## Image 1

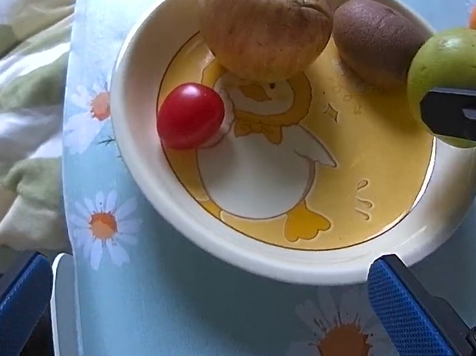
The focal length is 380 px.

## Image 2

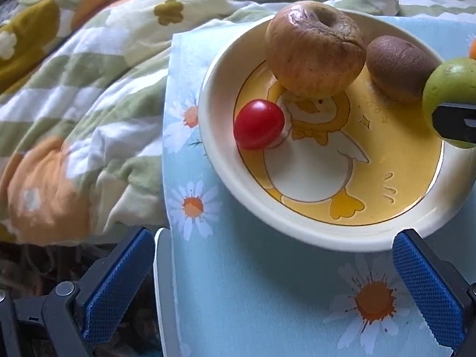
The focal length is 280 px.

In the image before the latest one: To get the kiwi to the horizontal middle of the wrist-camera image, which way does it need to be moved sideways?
Left
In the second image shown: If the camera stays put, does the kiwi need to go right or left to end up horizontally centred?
Left
